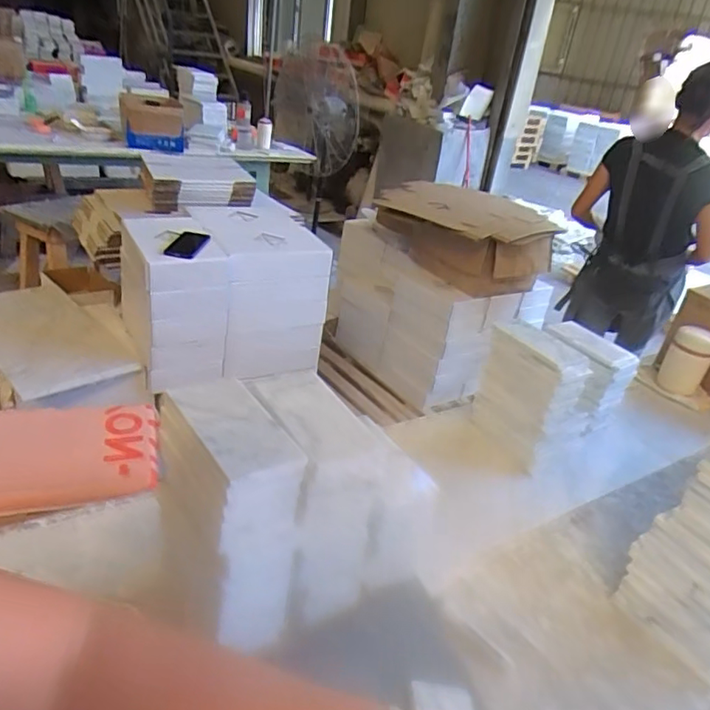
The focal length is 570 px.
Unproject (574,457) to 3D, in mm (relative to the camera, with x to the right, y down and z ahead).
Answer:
(403, 188, 1052)

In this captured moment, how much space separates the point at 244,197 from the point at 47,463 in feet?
3.612

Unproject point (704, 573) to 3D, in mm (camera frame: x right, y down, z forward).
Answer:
(422, 264, 692)

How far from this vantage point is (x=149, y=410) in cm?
127.1

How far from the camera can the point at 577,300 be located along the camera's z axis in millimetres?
2267

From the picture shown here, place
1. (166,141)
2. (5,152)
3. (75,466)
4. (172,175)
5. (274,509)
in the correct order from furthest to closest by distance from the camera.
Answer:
(166,141) > (5,152) > (172,175) > (75,466) > (274,509)

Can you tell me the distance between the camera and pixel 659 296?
2.054m

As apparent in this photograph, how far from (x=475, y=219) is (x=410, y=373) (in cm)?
73.6

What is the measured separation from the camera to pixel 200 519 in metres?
0.545

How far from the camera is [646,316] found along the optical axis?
7.002ft

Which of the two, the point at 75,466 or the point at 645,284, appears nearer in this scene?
the point at 75,466

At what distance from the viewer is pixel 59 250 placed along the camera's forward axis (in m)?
2.190

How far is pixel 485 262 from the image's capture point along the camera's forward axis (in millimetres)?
2278

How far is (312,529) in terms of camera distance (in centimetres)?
57.4

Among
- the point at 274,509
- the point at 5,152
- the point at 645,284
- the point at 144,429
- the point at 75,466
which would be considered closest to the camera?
the point at 274,509

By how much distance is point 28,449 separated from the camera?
1.116m

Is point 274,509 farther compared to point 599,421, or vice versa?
point 599,421

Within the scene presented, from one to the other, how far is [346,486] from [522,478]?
552 millimetres

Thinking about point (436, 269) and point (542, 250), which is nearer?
point (542, 250)

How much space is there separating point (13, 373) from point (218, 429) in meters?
1.219

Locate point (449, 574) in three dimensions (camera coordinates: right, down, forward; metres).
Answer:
(0.125, 0.292, 0.762)

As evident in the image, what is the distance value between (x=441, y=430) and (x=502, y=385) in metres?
0.156

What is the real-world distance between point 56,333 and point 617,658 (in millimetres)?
1623
